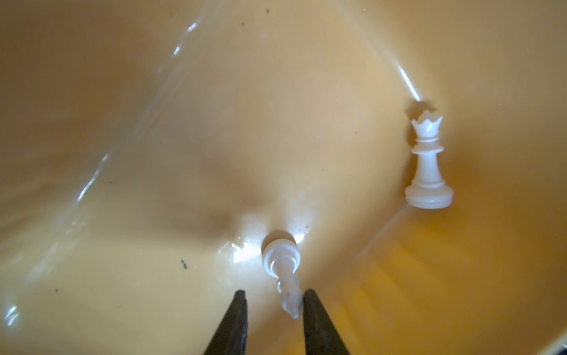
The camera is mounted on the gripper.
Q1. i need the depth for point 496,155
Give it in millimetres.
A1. 98 mm

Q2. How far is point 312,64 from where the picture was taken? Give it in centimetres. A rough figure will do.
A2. 9 cm

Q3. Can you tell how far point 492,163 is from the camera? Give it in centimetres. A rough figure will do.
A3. 10 cm

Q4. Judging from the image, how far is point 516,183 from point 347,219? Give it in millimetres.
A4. 70 mm

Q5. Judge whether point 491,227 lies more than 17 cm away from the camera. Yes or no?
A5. no

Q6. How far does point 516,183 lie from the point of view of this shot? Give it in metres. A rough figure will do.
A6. 0.10 m

